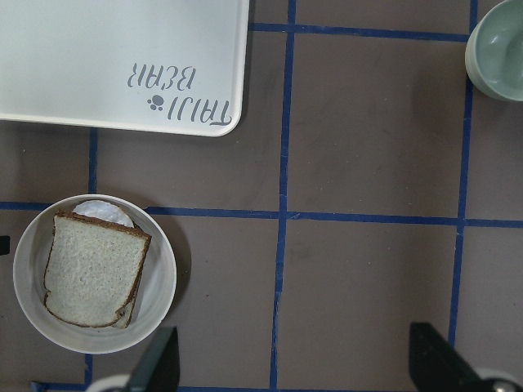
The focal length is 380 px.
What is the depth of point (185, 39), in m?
0.476
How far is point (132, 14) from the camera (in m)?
0.472
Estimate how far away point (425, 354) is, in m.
0.131
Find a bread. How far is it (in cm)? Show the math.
Pixel: (96, 255)
Opposite edges: (48, 261), (138, 284)
Apparent size = sqrt((138 - 48)^2 + (284 - 261)^2) = 93 px
True size: about 10.7 cm
Distance = focal length * true size / apparent size = 380 * 10.7 / 93 = 43.7 cm
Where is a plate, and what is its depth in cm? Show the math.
Pixel: (157, 289)
Opposite edges: (13, 273), (176, 273)
Apparent size = 176 - 13 = 163 px
True size: about 20.0 cm
Distance = focal length * true size / apparent size = 380 * 20.0 / 163 = 46.6 cm
